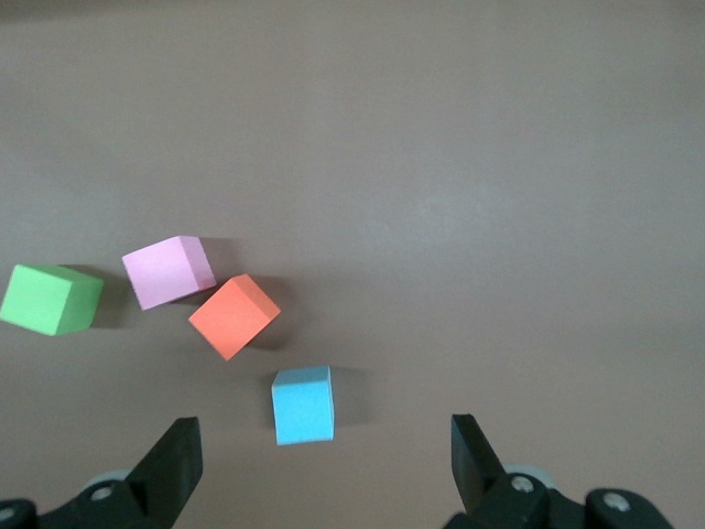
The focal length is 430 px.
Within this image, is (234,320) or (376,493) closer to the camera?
(234,320)

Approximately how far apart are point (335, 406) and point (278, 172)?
27.7 centimetres

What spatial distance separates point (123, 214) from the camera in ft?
1.601

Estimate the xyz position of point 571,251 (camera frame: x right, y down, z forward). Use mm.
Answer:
(248, -17, 487)

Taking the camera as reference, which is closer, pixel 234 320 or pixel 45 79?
pixel 234 320

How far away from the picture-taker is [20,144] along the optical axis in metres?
0.485

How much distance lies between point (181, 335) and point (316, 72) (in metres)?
0.340

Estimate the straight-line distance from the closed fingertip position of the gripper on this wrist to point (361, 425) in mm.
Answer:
356

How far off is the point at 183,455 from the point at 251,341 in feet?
1.207

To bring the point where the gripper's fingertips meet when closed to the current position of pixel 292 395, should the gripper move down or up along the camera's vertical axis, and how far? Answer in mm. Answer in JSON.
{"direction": "down", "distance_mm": 72}

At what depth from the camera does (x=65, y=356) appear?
1.622ft

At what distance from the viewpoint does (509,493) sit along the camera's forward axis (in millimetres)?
101

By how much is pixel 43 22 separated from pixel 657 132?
2.325 ft

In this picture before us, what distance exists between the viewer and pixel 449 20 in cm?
47.8

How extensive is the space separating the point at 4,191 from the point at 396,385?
50.4 cm

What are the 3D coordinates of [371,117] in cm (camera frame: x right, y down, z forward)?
(1.9, -16.9, 48.3)

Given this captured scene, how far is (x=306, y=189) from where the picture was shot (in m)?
0.486

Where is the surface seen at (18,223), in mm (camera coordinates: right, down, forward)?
(-390, -50, 488)

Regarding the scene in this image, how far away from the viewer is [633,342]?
0.490 meters

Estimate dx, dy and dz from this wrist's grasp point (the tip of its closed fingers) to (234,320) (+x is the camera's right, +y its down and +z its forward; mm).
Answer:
(-112, -5, 270)

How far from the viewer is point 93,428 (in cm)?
49.8

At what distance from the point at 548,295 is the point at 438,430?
0.200 meters

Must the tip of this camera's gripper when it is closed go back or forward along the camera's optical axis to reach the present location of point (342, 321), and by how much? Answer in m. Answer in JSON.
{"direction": "forward", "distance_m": 0.328}

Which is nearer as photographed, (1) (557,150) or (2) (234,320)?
(2) (234,320)

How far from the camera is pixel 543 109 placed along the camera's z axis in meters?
0.481
